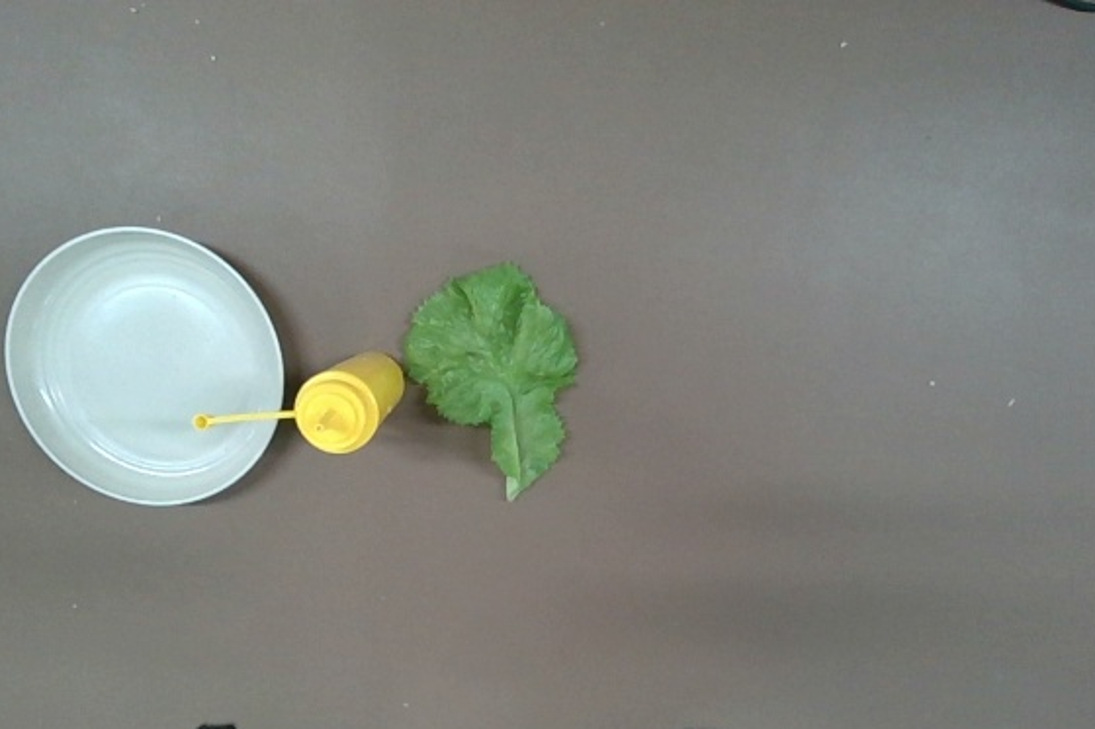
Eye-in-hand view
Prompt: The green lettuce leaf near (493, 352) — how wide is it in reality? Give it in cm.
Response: Around 14.2 centimeters across.

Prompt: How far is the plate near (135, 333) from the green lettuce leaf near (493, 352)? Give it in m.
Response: Roughly 0.262 meters.

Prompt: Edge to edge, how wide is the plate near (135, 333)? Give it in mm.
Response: It measures about 195 millimeters.

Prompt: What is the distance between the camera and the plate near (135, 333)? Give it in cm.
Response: About 55.0 centimeters.

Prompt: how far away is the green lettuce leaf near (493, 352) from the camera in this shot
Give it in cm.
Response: That's 55.0 centimeters.

